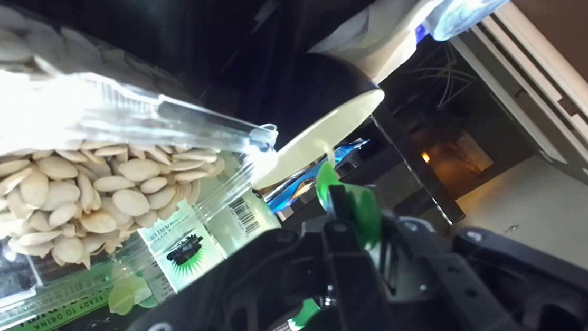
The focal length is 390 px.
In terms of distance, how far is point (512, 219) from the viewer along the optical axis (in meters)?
4.414

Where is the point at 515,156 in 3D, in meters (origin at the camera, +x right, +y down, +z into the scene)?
(2.624, -0.106, 4.645)

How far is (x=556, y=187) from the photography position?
394.4 centimetres

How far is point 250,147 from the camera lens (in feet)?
0.606

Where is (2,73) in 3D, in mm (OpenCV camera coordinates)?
(-73, -23, 95)

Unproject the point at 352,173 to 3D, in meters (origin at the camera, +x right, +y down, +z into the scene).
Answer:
(0.141, 0.021, 0.944)

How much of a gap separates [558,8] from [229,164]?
2117 millimetres

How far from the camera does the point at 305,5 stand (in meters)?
0.238

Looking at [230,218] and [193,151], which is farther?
[230,218]

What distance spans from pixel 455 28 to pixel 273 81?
0.175 m

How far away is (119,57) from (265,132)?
0.231 feet

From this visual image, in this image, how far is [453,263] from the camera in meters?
0.101

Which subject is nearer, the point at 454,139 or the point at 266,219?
the point at 266,219

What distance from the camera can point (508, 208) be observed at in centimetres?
452.3

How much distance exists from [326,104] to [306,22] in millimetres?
75

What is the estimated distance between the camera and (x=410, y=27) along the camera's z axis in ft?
0.825

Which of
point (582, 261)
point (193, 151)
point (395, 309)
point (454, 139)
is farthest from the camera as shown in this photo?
point (454, 139)

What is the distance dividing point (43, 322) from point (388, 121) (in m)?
0.770

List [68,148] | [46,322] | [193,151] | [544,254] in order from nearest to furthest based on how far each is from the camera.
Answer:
[544,254], [68,148], [193,151], [46,322]

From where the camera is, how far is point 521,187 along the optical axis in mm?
4429

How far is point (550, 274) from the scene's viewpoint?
0.340 feet

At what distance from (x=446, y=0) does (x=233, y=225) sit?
209 millimetres
